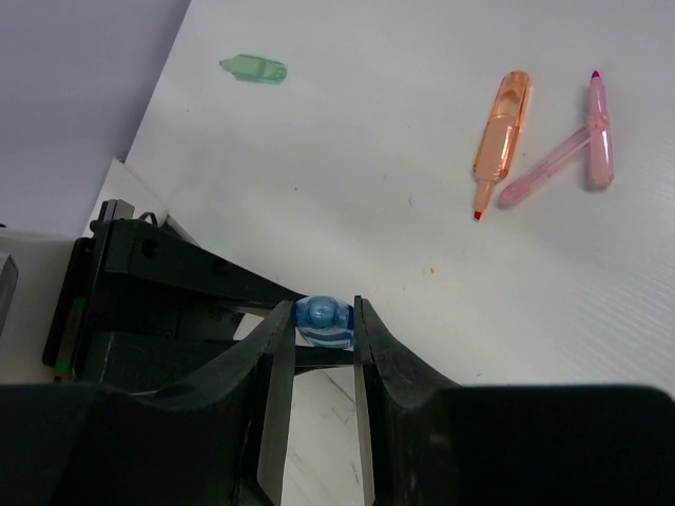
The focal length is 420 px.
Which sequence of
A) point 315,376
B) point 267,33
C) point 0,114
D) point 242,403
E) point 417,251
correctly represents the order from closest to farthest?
point 242,403
point 417,251
point 315,376
point 267,33
point 0,114

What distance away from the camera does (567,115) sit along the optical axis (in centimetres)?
30.3

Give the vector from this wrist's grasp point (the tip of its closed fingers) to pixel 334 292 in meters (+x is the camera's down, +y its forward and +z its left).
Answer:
(0.016, 0.257, -0.001)

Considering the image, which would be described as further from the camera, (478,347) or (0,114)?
(0,114)

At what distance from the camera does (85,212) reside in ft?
2.17

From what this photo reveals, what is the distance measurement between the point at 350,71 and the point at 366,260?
191mm

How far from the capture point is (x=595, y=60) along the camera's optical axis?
0.30 m

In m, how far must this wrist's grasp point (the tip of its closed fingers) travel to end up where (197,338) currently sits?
0.07

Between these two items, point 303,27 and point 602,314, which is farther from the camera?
point 303,27

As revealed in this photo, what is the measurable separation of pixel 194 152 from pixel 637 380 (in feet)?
1.70

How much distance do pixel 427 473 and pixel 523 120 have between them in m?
0.33

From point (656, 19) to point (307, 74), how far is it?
301mm

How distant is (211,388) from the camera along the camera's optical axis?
75 millimetres

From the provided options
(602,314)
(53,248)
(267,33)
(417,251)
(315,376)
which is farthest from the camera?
(267,33)

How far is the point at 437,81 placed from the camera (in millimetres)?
363

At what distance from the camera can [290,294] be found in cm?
20.2

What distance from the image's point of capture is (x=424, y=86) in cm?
36.9

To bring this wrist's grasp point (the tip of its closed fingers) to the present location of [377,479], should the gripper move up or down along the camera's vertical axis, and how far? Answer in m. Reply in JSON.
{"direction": "down", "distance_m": 0.017}

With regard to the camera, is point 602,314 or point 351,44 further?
point 351,44

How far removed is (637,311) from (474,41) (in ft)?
0.80

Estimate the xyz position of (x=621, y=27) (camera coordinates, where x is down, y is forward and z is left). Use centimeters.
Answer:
(-16.0, 28.9, -19.8)

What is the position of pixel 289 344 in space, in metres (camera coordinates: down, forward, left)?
(0.027, 0.128, 0.015)

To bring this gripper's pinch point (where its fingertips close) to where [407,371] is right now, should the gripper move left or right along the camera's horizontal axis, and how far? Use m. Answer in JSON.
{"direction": "right", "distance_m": 0.019}

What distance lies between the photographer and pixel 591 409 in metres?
0.03

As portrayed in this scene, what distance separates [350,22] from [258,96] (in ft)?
0.44

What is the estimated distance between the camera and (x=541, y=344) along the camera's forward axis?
0.30 metres

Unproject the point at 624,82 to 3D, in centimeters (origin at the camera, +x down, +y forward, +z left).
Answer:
(-12.0, 28.5, -19.8)
